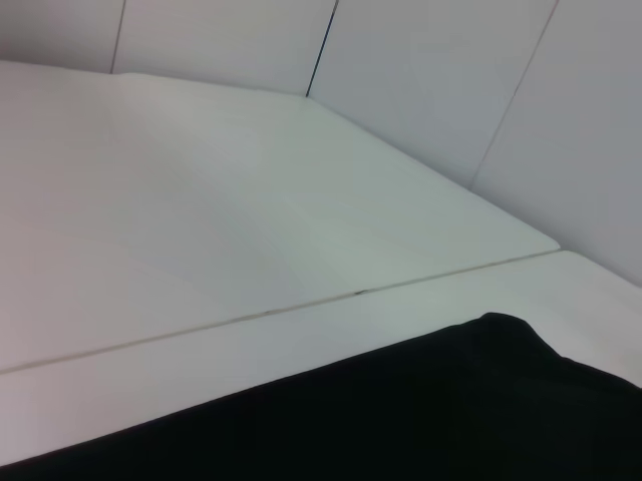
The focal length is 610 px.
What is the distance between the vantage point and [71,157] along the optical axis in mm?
612

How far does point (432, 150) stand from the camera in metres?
1.051

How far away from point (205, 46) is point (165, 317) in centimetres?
71.5

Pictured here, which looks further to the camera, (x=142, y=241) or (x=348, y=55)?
(x=348, y=55)

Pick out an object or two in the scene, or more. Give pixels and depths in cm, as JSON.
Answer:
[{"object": "bare table", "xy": [201, 200], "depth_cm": 62.2}, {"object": "shirt", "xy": [401, 411], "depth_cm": 41.1}]

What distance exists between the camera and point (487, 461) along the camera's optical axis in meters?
0.396

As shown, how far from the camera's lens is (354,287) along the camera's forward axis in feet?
1.844

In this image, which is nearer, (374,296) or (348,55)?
(374,296)

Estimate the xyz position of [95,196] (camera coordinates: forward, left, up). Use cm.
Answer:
(55.4, 19.7, 4.3)

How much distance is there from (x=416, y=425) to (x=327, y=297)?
157 millimetres

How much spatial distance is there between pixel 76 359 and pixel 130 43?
0.702 meters

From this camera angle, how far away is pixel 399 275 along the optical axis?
620 millimetres

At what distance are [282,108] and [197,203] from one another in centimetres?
51.1

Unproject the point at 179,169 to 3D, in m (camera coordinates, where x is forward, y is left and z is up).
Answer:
(0.677, 0.150, 0.083)

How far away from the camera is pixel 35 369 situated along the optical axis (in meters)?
0.345

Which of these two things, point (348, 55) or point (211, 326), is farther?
point (348, 55)

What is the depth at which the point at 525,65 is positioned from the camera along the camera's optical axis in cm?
92.8

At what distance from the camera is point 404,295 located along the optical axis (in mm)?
582
